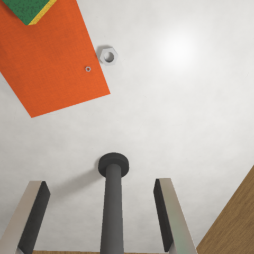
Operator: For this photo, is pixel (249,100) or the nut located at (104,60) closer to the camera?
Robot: nut located at (104,60)
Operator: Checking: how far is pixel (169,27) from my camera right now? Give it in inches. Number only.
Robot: 13.5
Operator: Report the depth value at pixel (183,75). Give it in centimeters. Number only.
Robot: 39.5
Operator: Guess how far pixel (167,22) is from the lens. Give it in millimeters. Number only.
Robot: 339
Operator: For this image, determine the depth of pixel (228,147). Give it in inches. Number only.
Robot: 20.2
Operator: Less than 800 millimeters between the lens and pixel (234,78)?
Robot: Yes
